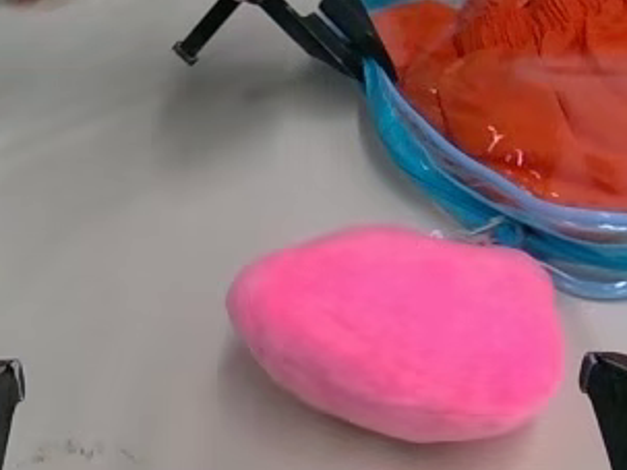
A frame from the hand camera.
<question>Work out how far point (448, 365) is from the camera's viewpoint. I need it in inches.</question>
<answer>Point (448, 365) sits about 8.6 in away.</answer>
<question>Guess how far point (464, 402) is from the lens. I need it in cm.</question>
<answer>It's about 21.7 cm away.</answer>
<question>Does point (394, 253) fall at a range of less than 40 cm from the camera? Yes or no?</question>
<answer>yes</answer>
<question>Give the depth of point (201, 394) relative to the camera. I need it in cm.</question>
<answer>It's roughly 26.0 cm from the lens.</answer>
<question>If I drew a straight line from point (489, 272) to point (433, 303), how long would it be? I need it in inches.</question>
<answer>I'd say 0.8 in.</answer>
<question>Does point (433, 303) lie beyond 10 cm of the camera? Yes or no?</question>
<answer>yes</answer>
